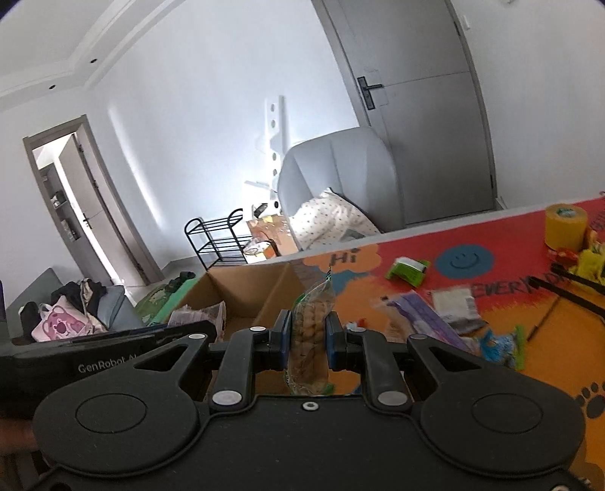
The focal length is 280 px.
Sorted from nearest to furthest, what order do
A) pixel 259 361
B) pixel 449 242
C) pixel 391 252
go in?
pixel 259 361
pixel 449 242
pixel 391 252

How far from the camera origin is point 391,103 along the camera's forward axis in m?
1.664

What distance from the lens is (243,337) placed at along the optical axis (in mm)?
89

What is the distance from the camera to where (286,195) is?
111.4 cm

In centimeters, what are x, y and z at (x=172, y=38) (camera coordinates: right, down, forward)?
(-116.1, -176.3, 165.6)

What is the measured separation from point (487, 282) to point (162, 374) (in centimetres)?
40.3

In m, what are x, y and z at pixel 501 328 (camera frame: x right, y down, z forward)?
(0.226, 0.094, 0.270)

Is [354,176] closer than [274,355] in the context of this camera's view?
No

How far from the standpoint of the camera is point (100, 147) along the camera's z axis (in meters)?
2.288

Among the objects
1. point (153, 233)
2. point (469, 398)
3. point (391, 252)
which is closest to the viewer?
point (469, 398)

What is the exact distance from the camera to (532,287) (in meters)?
0.286

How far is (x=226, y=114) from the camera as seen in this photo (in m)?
1.948

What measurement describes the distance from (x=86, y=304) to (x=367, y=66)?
96.84 inches

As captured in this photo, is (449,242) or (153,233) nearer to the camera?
(449,242)

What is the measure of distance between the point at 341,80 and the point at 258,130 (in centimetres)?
72.1

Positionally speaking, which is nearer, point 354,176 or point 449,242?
point 449,242

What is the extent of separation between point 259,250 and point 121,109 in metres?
2.091

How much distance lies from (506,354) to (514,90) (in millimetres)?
1403

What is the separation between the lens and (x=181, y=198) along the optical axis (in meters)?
2.480

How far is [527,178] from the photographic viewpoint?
1148 millimetres

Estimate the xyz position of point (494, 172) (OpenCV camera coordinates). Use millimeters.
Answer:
(1326, -550, 1677)

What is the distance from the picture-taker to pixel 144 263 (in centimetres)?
281.2

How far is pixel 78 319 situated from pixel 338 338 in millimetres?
1990
